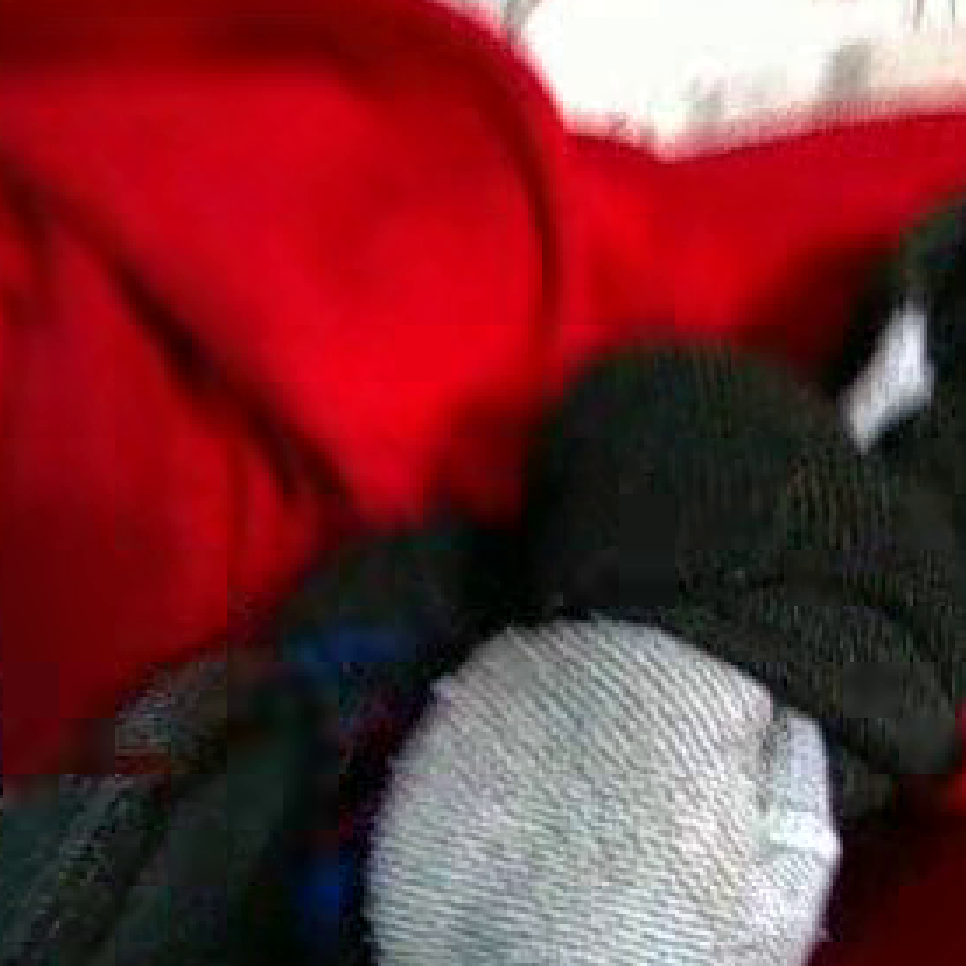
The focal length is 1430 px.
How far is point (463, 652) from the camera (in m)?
0.099
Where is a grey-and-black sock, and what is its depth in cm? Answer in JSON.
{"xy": [642, 813], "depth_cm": 8.4}
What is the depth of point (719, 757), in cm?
8.7
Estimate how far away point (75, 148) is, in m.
0.131
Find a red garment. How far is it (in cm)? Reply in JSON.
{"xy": [15, 292], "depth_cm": 13.5}
